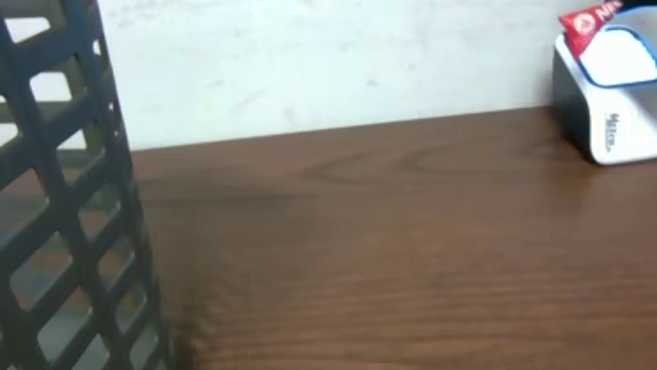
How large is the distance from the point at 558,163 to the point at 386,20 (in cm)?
21.7

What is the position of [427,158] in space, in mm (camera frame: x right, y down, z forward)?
(94, -25, 537)

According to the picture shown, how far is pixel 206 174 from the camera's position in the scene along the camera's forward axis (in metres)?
0.570

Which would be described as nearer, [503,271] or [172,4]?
[503,271]

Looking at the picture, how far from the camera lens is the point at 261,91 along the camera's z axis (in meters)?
0.608

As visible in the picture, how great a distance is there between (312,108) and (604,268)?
0.349 metres

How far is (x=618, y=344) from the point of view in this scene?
30.3cm

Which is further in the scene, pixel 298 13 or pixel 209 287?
pixel 298 13

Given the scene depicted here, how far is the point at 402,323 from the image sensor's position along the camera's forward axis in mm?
349

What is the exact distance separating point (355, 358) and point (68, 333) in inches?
6.53

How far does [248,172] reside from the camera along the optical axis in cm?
56.2

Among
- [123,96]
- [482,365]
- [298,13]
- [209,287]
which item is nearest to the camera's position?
[482,365]

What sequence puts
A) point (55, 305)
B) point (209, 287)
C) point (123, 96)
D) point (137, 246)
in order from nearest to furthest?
point (55, 305) → point (137, 246) → point (209, 287) → point (123, 96)

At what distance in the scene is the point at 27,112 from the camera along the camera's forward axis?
18.4cm

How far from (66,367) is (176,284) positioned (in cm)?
22.2

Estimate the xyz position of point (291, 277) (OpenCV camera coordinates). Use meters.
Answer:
(-0.025, 0.065, 0.408)

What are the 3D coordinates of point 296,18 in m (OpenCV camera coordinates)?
(-0.027, -0.157, 0.572)

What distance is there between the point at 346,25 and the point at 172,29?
0.163m

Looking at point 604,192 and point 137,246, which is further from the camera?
point 604,192

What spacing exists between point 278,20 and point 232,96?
92 mm

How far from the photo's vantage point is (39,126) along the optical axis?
7.44 inches

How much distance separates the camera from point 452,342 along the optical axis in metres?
0.327

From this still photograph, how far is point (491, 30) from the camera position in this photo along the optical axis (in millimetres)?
571
